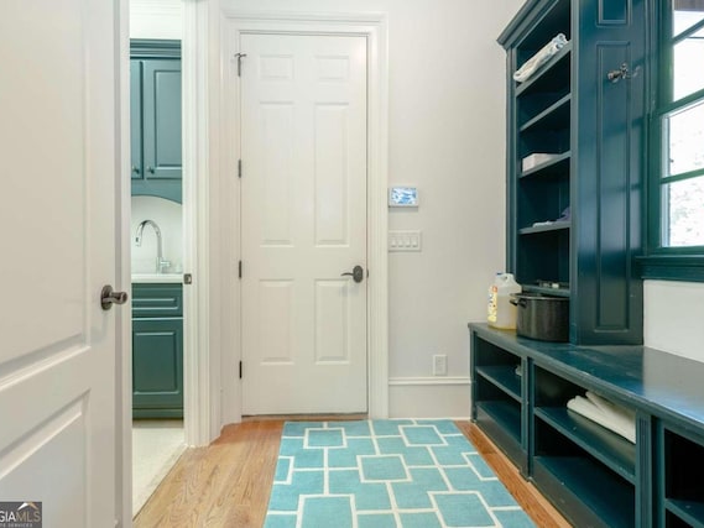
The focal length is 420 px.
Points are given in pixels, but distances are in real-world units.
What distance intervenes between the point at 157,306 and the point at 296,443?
115 cm

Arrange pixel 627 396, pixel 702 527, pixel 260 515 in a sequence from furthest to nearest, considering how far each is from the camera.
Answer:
pixel 260 515 → pixel 627 396 → pixel 702 527

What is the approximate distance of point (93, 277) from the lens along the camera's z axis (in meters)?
1.13

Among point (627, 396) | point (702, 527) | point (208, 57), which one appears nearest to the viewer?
point (702, 527)

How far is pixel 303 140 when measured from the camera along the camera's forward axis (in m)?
2.61

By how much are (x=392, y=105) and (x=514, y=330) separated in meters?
1.52

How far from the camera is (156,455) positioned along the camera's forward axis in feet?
7.17

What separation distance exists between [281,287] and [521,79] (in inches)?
73.3

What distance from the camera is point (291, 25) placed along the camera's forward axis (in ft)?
8.46

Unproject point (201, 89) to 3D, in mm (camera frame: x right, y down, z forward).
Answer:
(-810, -937, 2277)

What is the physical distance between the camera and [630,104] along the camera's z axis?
6.00 ft

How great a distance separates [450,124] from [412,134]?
0.25m

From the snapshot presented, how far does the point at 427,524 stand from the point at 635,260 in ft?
4.63

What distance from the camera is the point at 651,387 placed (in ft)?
4.10

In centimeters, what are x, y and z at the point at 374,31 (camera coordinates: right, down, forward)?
(14, -143, 259)

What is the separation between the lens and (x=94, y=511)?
1131 millimetres

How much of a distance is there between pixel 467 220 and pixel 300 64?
142 cm

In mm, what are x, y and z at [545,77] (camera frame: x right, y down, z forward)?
(1039, -1005, 2251)

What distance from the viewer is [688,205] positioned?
170 centimetres

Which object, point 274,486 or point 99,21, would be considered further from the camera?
point 274,486

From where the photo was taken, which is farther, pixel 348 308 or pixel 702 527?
pixel 348 308

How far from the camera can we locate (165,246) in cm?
312
